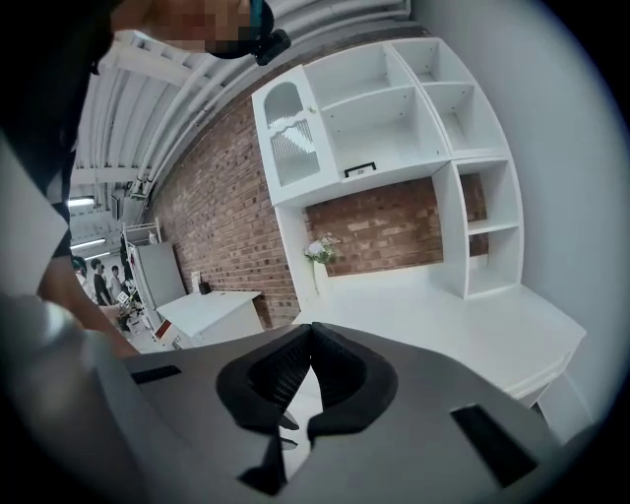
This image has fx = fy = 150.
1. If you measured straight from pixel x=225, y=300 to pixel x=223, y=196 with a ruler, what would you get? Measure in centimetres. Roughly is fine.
~86 centimetres
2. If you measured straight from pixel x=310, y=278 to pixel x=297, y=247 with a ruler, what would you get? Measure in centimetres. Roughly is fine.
~18 centimetres
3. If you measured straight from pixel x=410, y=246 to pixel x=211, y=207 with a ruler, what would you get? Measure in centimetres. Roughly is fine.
~158 centimetres
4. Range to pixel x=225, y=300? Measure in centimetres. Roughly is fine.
~106 centimetres
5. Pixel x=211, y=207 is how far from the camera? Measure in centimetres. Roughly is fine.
~119 centimetres
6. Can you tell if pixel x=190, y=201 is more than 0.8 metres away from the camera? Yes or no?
yes
